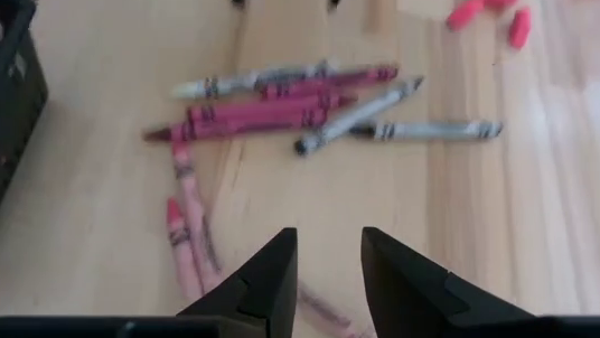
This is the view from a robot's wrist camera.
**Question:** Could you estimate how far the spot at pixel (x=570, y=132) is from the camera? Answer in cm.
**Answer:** 23.1 cm

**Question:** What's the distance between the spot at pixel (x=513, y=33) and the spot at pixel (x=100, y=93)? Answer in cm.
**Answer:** 25.9 cm

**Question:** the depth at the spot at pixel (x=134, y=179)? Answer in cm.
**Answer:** 16.9 cm

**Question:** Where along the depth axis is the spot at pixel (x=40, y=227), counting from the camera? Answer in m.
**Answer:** 0.155 m

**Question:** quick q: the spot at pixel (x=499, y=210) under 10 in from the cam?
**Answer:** yes

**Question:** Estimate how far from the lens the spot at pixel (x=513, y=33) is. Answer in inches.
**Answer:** 9.7 in

